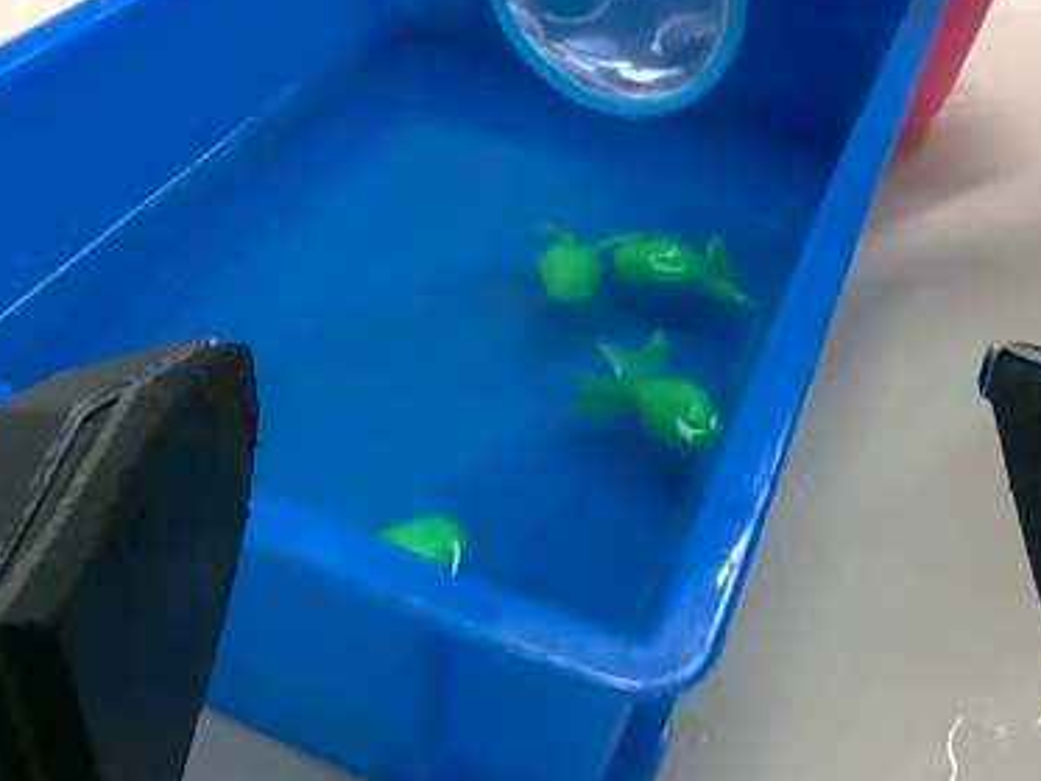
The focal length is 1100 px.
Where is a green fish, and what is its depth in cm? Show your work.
Location: (445, 534)
Edge pixels: (401, 522), (465, 551)
Span in the image = sqrt((465 - 401)**2 + (551 - 522)**2) = 70 px
Physical span ~ 1.4 cm
Distance from the camera = focal length * physical span / span in the image = 1100 * 1.4 / 70 = 22.0 cm
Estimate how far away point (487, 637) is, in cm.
14.4
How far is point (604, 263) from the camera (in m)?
0.302
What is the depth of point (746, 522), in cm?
16.4
